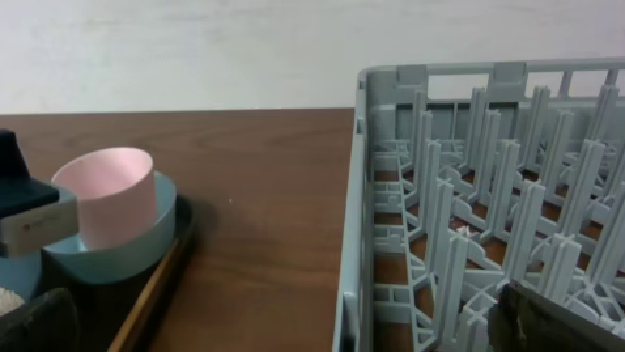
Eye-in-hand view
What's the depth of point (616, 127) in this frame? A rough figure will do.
42 centimeters.
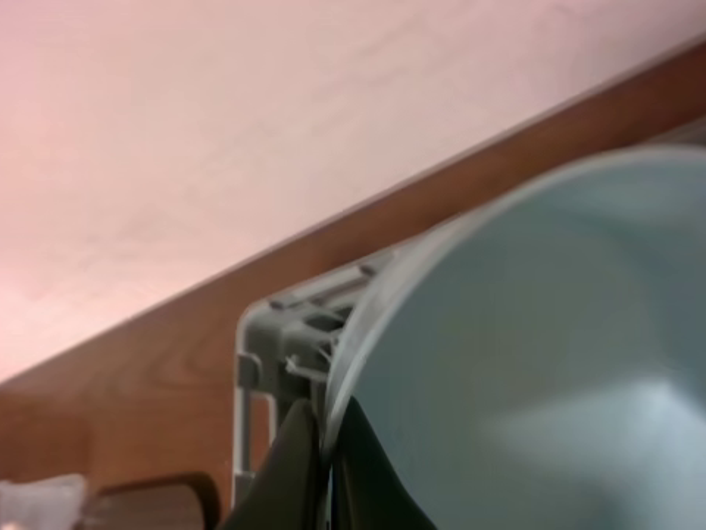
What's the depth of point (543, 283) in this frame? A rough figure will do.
14 centimeters.
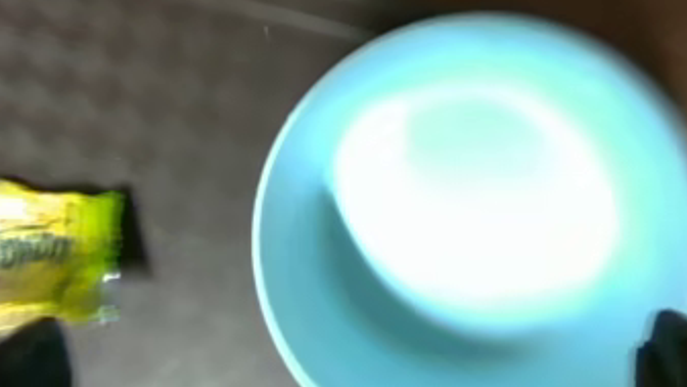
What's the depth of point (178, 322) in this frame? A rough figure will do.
23 centimeters.
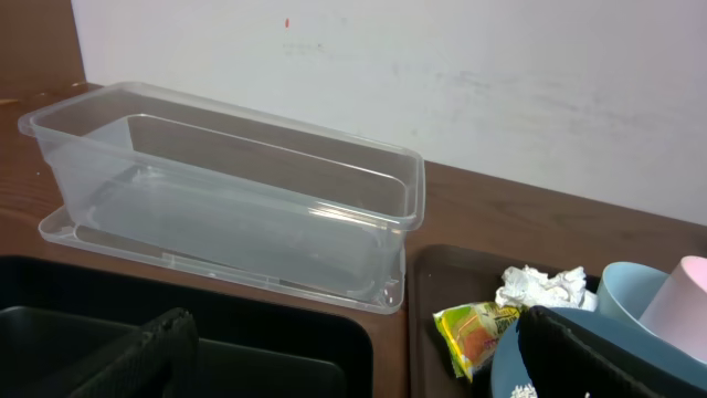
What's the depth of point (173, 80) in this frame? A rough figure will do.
62 centimeters.
